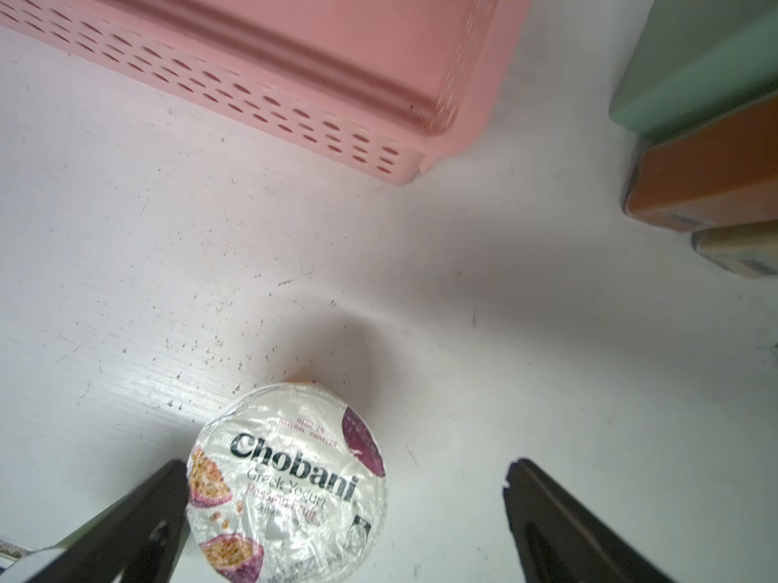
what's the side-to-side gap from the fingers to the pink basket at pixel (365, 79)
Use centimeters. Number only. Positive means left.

-1.1

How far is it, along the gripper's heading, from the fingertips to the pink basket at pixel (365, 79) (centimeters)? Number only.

17.5

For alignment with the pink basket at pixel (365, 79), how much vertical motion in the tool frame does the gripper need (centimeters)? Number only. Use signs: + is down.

-10.5

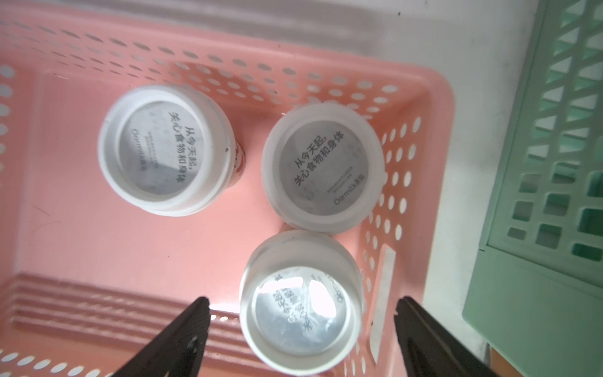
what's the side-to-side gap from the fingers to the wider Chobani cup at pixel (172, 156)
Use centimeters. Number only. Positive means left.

7.3

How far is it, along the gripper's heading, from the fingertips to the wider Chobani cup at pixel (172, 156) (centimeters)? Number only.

4.9

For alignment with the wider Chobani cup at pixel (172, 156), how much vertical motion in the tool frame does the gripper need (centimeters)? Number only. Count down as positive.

-4.9

